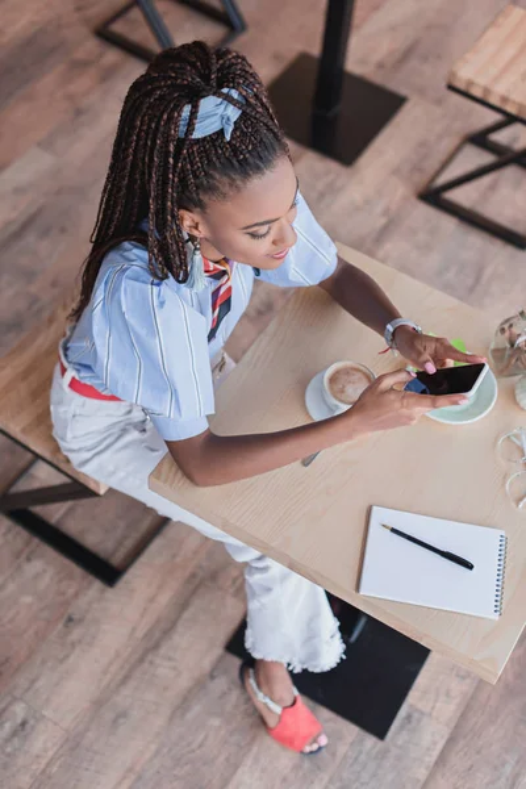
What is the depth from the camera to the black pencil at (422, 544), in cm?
116.6
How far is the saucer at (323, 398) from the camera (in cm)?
130.8
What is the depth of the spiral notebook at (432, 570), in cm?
116.0
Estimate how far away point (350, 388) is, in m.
1.31
